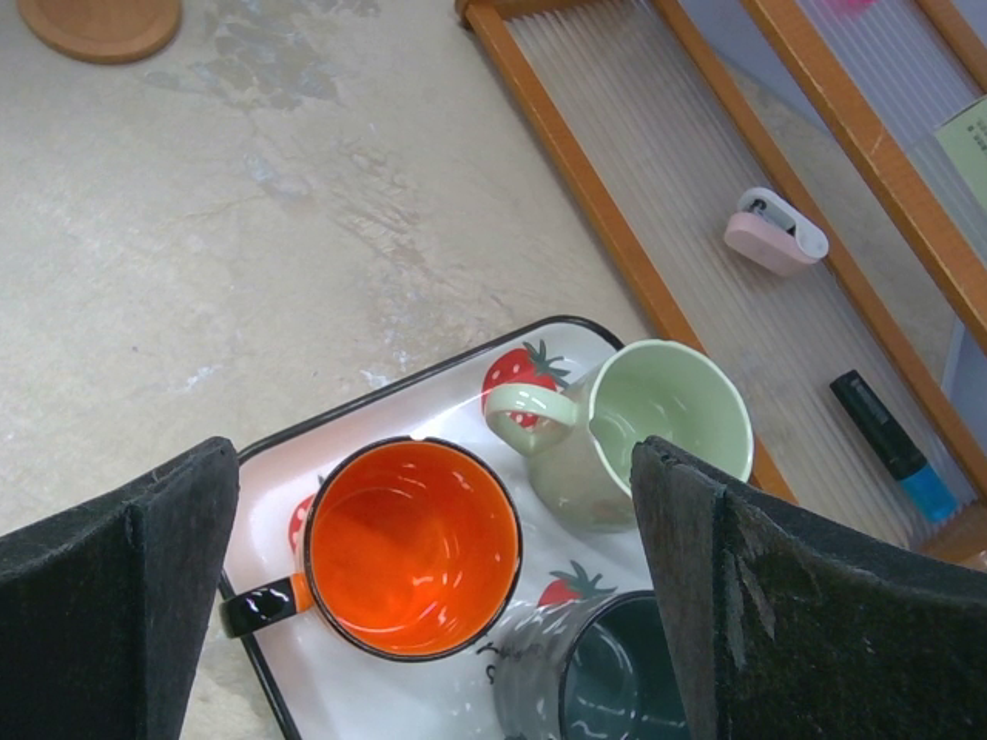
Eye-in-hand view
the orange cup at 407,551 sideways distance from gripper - 1.5 cm to the left
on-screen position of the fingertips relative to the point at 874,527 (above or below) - above
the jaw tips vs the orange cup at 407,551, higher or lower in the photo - higher
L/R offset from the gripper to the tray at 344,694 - 4.4 cm to the left
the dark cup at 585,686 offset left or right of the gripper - 7.6 cm to the right
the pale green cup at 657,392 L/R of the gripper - right
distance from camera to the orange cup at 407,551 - 33.9 cm
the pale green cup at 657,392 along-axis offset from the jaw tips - 13.4 cm
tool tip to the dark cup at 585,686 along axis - 1.0 cm
